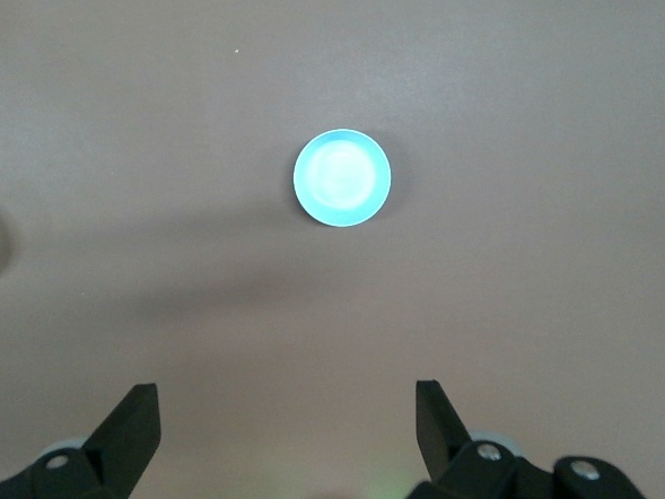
What movement along the gripper's own three axes takes its tips to the blue bowl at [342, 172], in centimeters? Return JSON. Positive means left and up and forward.
Answer:
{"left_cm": -4.9, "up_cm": 8.7, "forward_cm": 42.4}
